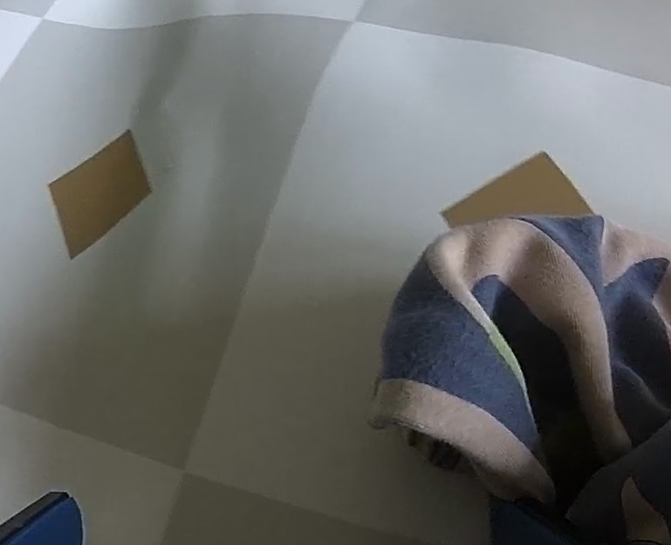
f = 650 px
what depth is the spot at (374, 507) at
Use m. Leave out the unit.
0.165

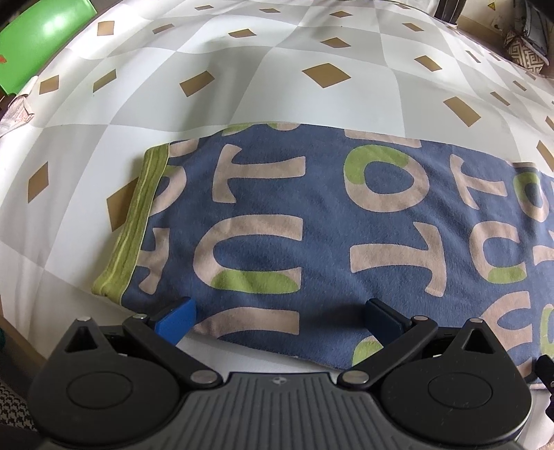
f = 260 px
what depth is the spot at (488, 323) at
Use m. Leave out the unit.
0.135

